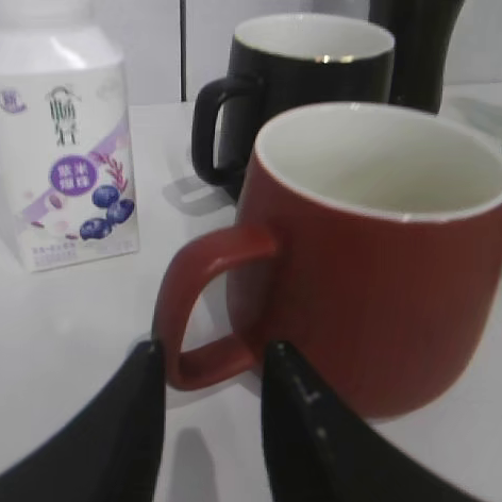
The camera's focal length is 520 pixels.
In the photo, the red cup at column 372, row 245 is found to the right of the gripper.
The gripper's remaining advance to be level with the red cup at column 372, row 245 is 3 cm.
